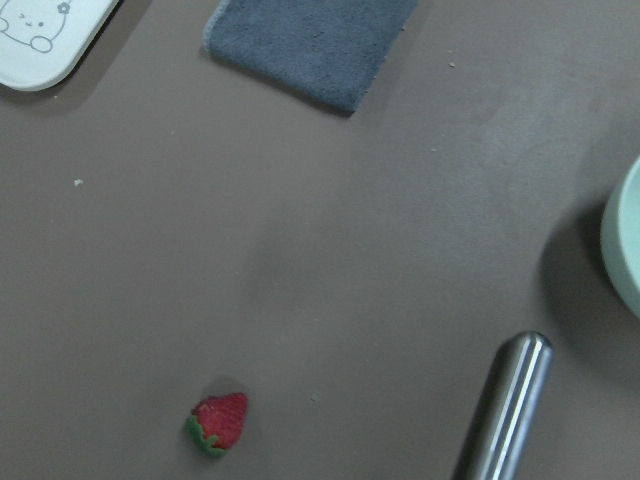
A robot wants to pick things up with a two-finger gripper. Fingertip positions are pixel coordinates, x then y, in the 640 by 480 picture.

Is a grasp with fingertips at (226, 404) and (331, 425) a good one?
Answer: No

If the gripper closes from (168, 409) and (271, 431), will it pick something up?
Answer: Yes

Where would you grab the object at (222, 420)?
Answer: [[199, 382], [243, 461]]

